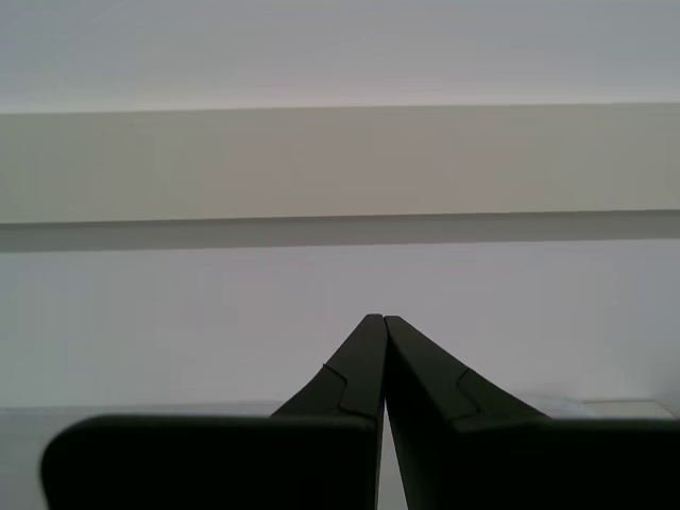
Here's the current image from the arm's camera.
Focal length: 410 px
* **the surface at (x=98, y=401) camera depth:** 58 centimeters.
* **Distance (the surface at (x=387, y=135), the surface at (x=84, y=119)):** 31 centimeters.
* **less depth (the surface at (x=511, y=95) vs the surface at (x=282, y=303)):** The surface at (x=511, y=95).
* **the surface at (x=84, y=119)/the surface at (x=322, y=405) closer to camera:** The surface at (x=322, y=405).
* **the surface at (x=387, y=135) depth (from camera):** 42 centimeters.
